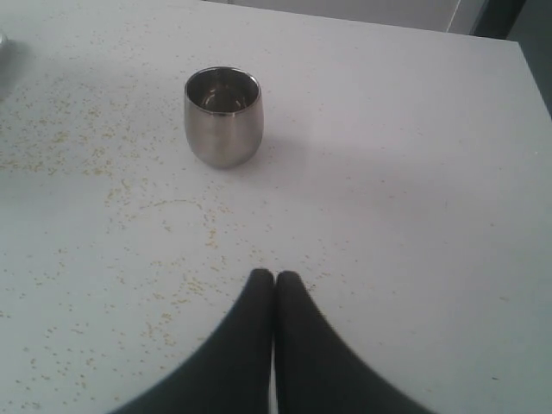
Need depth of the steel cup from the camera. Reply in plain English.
The camera is separated from the steel cup by 0.36 m.
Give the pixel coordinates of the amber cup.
There isn't an amber cup in this view.
